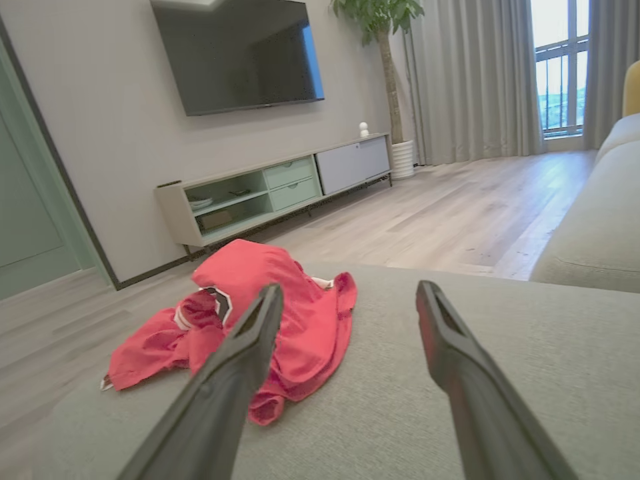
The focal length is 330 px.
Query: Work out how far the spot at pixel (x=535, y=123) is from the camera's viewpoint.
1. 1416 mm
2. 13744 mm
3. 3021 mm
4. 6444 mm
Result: 3.
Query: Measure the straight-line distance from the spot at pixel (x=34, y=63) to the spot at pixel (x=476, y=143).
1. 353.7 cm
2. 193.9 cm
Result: 1.
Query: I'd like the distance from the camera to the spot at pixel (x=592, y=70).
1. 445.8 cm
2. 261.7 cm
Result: 2.
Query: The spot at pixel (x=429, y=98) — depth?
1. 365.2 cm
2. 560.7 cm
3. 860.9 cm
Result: 1.
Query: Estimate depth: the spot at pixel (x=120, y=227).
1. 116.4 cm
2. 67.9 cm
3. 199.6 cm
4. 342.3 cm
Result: 3.
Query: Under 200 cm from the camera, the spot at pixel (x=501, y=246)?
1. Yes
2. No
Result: 1.
